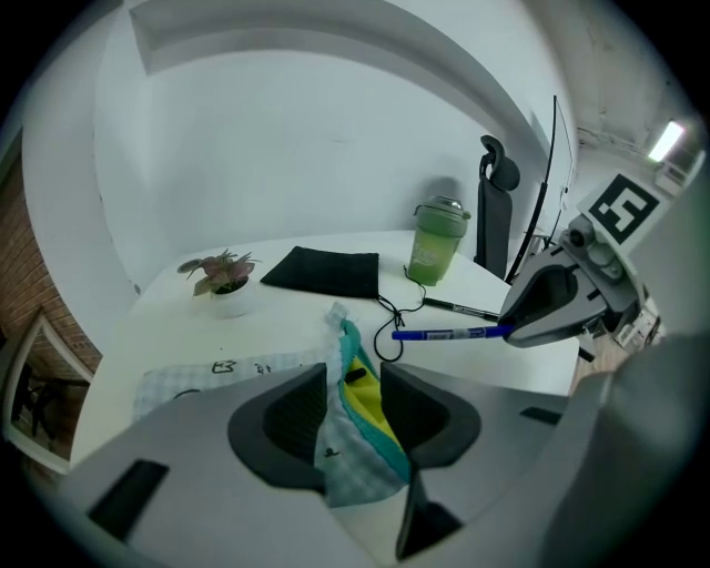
> Tell me how far into the scene the spot at (217, 314) sits, measured from the camera. No need to be exact. Write numbers in words.
twenty centimetres
> Tell me how far into the scene the spot at (433, 206) sits, measured from the camera. No need to be exact. Write numbers in words.
twenty-four centimetres
> Tell me how far into the scene the spot at (443, 211) sits, measured from the camera. No need to be exact. Write numbers in words.
twenty-three centimetres
> Tell me how far into the scene the spot at (404, 246) sits, measured from the camera. No need to be exact. Write numbers in words.
forty-six centimetres
